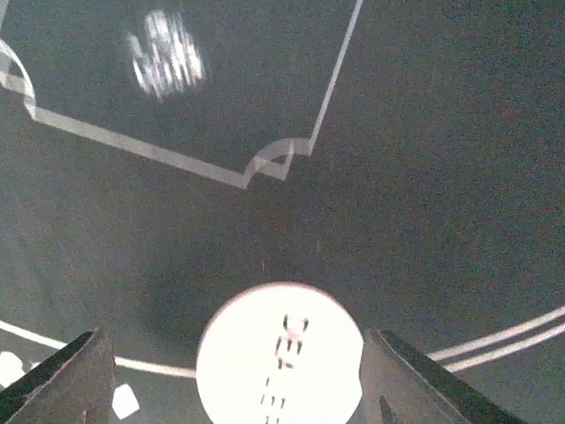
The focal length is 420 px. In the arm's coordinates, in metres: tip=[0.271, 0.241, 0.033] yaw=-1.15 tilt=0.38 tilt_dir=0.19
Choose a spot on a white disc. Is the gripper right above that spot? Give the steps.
White disc: at (279, 369)
Spot straight below the gripper: (232, 328)
Offset right in the image ≈ 0.012 m
Offset up in the image ≈ -0.012 m
Image right, in the arm's axes = (cos(yaw), sin(yaw)) = (cos(-1.15), sin(-1.15)) = (0.408, -0.913)
Image up, in the arm's axes = (-sin(yaw), cos(yaw)) = (0.913, 0.408)
Move = offset right * image right + offset up * image up = 0.012 * (0.408, -0.913) + (-0.012) * (0.913, 0.408) = (-0.006, -0.016) m
Target = tip + move = (0.271, 0.241) + (-0.006, -0.016) = (0.265, 0.225) m
Distance to move = sqrt((-0.006)^2 + (-0.016)^2) = 0.017 m
Lined up (within 0.02 m)? 0.017 < 0.02, so yes
